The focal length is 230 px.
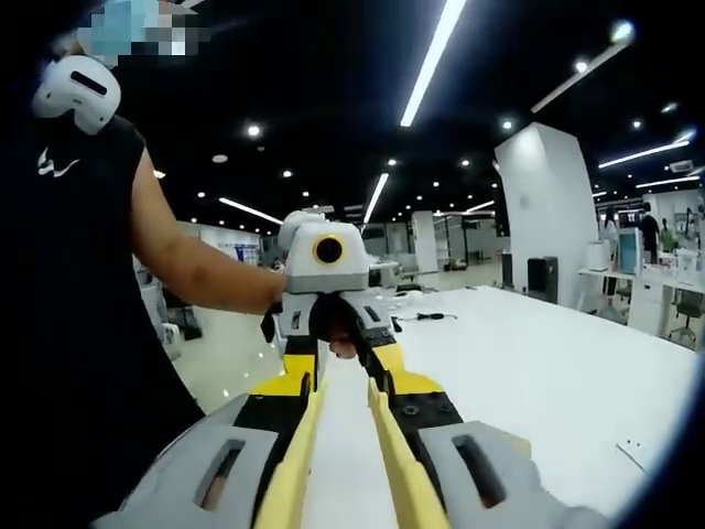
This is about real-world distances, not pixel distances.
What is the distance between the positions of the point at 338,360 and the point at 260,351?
8.866 ft

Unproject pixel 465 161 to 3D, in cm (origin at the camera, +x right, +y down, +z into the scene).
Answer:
(209.2, -194.5, 346.5)

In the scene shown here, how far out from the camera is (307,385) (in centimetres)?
9.1

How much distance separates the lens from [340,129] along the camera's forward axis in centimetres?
272.2

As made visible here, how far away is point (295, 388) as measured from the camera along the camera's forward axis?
3.34 inches

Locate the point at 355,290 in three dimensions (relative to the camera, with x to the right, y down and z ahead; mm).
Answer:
(7, 20, 235)

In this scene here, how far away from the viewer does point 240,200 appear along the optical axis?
469.2 cm

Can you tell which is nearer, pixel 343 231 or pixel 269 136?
pixel 343 231

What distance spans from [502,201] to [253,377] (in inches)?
165.92

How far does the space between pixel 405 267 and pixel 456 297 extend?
4373 mm

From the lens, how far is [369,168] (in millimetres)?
3903

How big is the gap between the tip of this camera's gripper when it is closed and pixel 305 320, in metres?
0.083

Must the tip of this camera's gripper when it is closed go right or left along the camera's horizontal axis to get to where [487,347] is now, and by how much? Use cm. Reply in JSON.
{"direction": "right", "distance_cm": 47.1}

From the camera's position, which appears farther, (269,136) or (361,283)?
(269,136)

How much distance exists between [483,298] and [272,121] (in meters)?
2.914

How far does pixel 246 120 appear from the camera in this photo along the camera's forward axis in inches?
87.59

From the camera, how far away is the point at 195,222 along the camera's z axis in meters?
4.943

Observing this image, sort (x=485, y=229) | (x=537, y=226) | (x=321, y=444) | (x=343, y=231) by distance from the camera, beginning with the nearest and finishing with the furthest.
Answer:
(x=343, y=231), (x=321, y=444), (x=537, y=226), (x=485, y=229)

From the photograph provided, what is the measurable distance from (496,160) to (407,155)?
5.117 ft

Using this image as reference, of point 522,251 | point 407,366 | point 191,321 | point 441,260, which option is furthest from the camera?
point 441,260

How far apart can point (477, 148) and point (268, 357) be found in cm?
445.2

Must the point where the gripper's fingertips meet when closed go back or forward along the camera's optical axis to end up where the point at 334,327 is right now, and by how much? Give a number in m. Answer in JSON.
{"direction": "forward", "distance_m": 0.119}

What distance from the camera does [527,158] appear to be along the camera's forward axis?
81.00 inches

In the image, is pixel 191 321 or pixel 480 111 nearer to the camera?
pixel 480 111

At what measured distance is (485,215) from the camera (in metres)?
4.967

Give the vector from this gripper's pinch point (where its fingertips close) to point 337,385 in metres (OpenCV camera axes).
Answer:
(-0.042, 0.271, 0.478)

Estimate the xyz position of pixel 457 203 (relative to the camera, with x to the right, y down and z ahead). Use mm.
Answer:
(2713, -1660, 5174)
